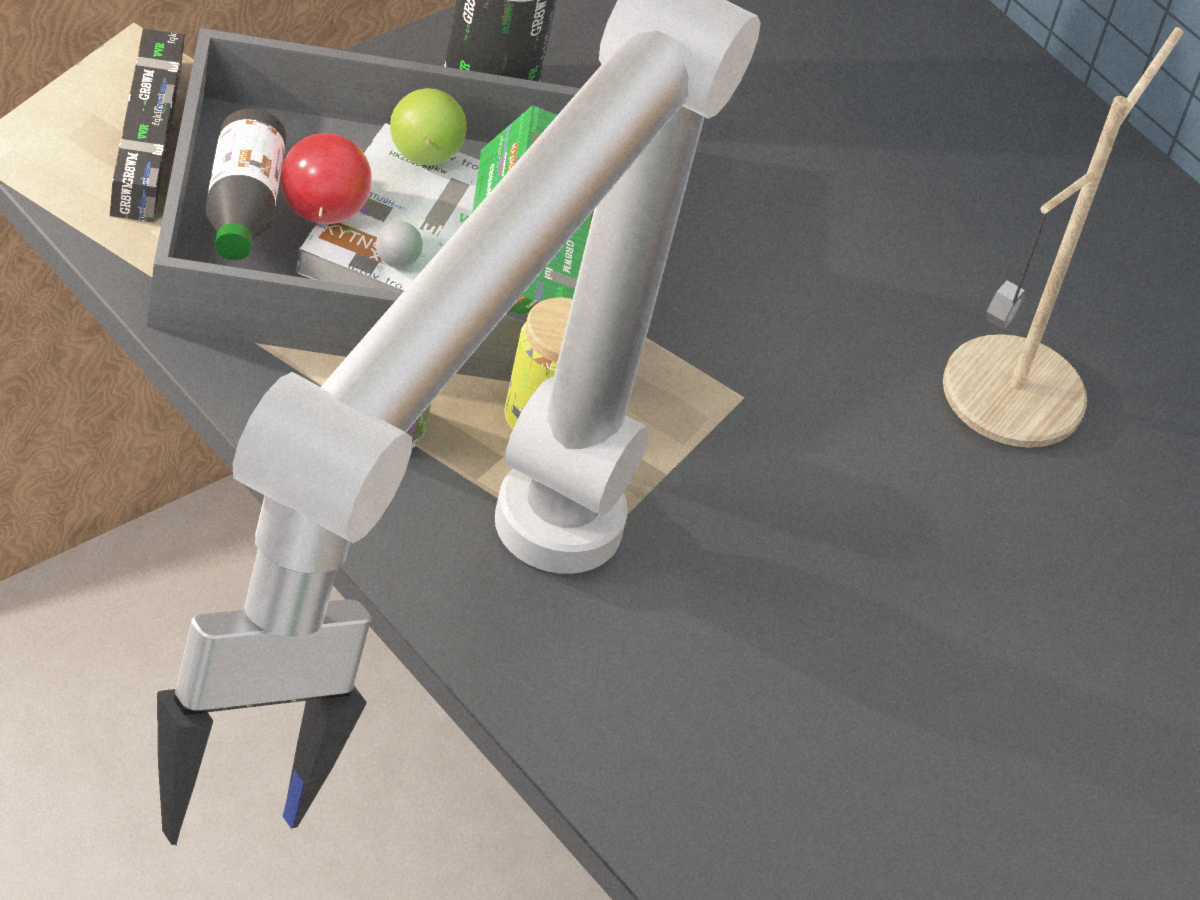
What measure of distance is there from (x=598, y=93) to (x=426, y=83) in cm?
70.9

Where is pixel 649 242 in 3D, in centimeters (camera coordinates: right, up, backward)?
(3.7, 15.4, -260.7)

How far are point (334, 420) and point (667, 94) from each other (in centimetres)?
37.8

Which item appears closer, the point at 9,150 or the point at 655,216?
the point at 655,216

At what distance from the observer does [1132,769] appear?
280.4cm

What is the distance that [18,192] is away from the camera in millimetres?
3033

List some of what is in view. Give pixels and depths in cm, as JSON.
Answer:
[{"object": "nut", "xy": [1004, 305], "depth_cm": 286.5}, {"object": "box", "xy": [147, 126], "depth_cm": 305.0}]

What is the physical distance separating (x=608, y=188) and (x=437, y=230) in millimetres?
632

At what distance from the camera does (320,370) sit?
295.0 centimetres

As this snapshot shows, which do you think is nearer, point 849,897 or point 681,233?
point 849,897

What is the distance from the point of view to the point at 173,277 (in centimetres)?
290.7

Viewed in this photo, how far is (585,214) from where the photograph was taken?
94.78 inches

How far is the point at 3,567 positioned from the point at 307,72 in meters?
1.03

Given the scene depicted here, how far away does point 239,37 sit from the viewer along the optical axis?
10.173ft

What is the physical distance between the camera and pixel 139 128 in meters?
3.05

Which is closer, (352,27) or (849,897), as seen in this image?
(849,897)

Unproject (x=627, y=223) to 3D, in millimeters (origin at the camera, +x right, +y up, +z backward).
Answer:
(20, 167, -2592)

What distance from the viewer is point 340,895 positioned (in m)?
3.74
